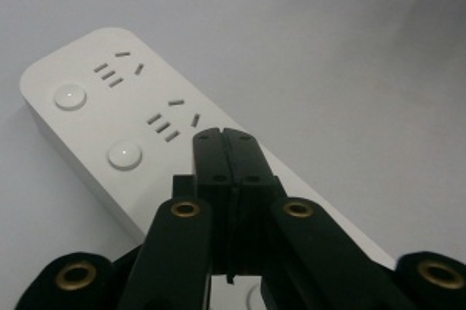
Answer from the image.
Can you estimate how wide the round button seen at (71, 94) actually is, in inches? 0.6 in
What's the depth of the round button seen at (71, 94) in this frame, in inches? 6.4 in
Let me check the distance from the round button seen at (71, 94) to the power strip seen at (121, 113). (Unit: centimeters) 2.6 cm
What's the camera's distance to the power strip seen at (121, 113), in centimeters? 16.2 cm
